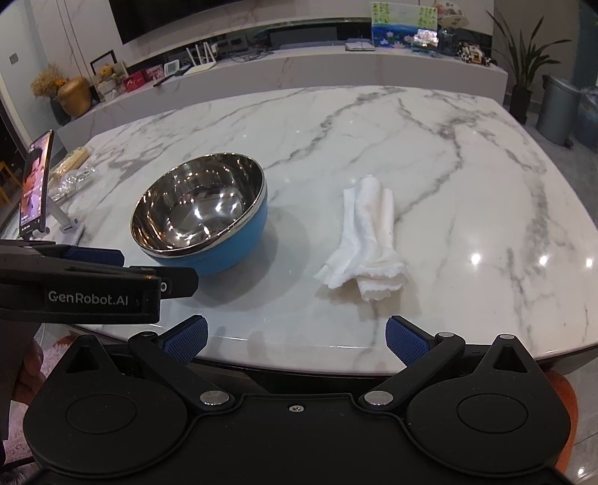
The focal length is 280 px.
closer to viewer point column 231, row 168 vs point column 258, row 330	Point column 258, row 330.
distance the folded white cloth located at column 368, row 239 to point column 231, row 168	14 centimetres.
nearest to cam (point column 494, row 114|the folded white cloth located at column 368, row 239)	The folded white cloth located at column 368, row 239.
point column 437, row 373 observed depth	7 centimetres.
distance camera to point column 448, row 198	28 centimetres.
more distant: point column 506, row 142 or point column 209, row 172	Point column 506, row 142.
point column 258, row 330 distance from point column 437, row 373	17 centimetres.
